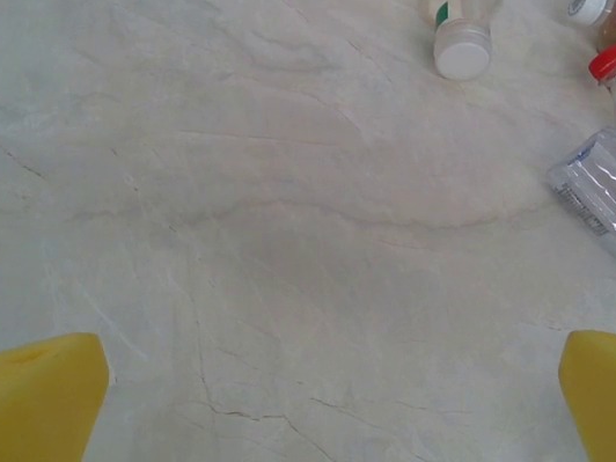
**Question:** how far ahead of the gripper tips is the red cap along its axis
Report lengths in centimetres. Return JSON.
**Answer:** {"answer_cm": 29.3}

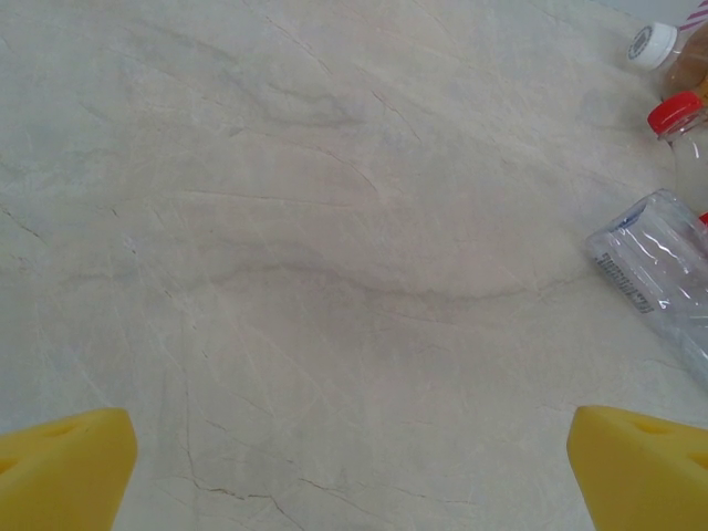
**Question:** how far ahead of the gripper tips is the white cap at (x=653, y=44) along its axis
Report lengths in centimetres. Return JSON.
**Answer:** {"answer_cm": 28.5}

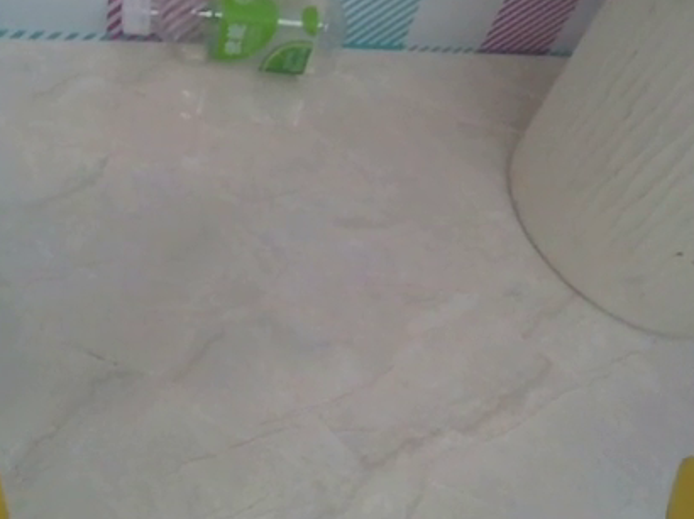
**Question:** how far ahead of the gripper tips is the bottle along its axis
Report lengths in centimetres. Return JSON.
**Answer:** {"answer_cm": 43.0}

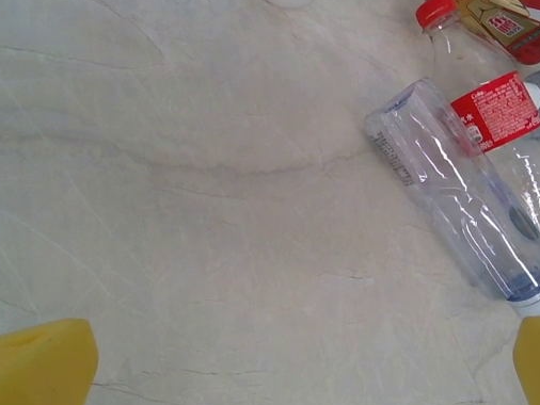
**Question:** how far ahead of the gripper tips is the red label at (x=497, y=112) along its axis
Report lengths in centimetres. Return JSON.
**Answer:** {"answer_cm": 22.4}

